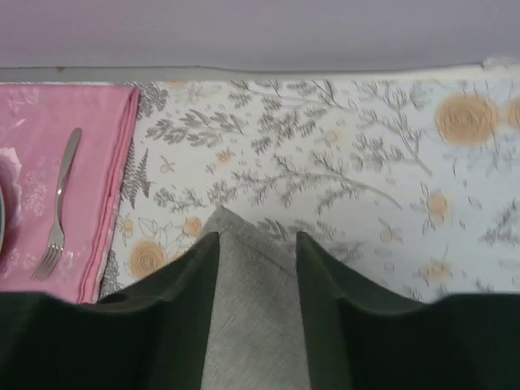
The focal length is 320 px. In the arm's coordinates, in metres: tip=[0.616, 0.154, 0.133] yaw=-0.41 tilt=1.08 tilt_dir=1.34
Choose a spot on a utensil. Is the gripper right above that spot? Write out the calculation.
Utensil: at (47, 263)
Where the gripper would land: (302, 246)
Error right in the image ≈ -0.271 m
Error up in the image ≈ -0.018 m
Image right, in the arm's axes = (cos(yaw), sin(yaw)) = (cos(-0.41), sin(-0.41)) = (0.917, -0.399)
Image up, in the arm's axes = (-sin(yaw), cos(yaw)) = (0.399, 0.917)
Move = error right × image right + error up × image up = -0.271 × (0.917, -0.399) + (-0.018) × (0.399, 0.917) = (-0.256, 0.092) m
New position = tip + move = (0.616, 0.154) + (-0.256, 0.092) = (0.360, 0.246) m
Length of the move = √((-0.256)² + 0.092²) = 0.272 m
Lined up (within 0.02 m)? 0.272 ≥ 0.02, so no
